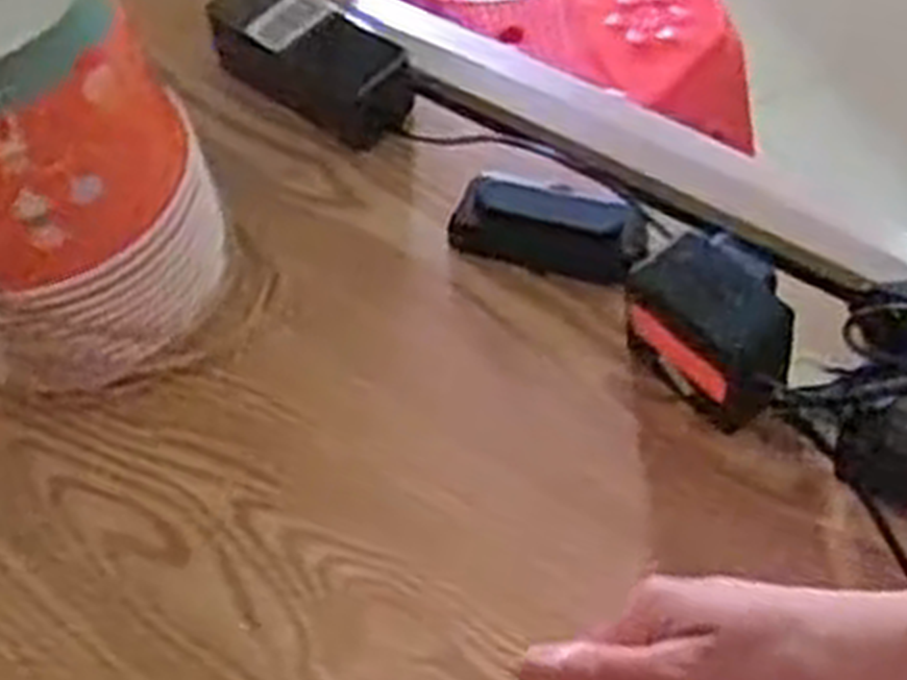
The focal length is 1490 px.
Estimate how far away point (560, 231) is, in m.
0.814
